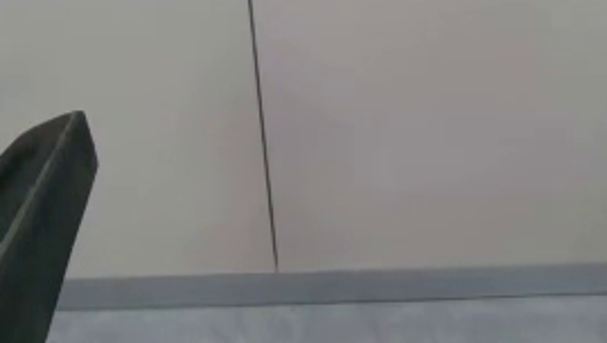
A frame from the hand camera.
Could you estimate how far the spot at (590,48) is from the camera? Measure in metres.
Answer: Approx. 0.715 metres.
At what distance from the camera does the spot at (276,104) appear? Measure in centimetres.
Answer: Approx. 75.1 centimetres.
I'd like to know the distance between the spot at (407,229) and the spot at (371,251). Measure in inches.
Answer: Approx. 2.1 inches.
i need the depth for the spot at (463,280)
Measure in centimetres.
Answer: Approx. 98.1 centimetres.
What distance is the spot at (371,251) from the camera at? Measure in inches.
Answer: Approx. 34.8 inches.
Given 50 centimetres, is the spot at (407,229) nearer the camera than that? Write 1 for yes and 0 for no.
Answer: 0
